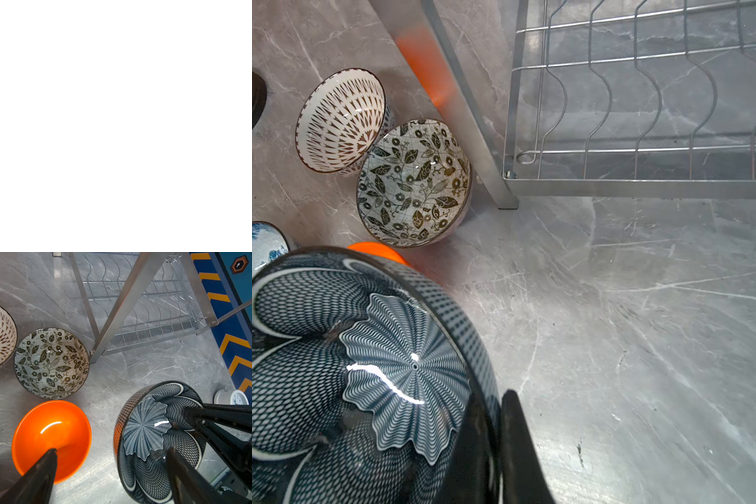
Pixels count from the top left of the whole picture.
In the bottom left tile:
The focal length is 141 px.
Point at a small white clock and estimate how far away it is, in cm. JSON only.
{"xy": [232, 397], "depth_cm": 39.1}
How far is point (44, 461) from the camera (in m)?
0.080
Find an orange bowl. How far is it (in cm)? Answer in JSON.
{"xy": [51, 437], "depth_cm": 24.7}
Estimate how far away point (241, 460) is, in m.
0.135
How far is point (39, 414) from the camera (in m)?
0.224
